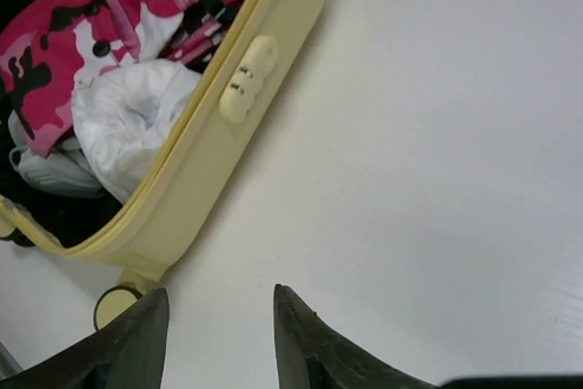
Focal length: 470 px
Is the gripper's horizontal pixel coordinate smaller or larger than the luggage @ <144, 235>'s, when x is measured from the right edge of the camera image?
smaller

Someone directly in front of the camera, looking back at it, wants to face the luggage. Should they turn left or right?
right

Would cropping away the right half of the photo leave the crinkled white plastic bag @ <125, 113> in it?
yes

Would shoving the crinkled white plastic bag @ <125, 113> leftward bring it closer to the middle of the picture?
no

